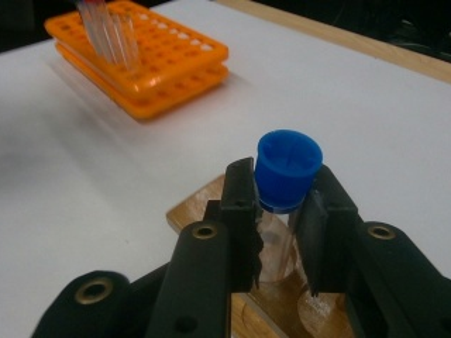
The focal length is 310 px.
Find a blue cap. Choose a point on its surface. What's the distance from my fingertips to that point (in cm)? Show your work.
Where the fingertips would meet: pixel (268, 186), depth: about 11.2 cm
Blue cap: pixel (289, 152), depth: about 8.3 cm
Forward = object depth - fingertip depth = 8.3 - 11.2 = -2.9 cm
Right of the fingertips: about 0.3 cm
Down from the fingertips: about -1.1 cm
Distance = sqrt(forward^2 + right^2 + down^2) = sqrt((-2.9)^2 + 0.3^2 + (-1.1)^2) = 3.1 cm
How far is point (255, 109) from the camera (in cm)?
33.3
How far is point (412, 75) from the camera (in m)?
0.373
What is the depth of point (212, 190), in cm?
13.8
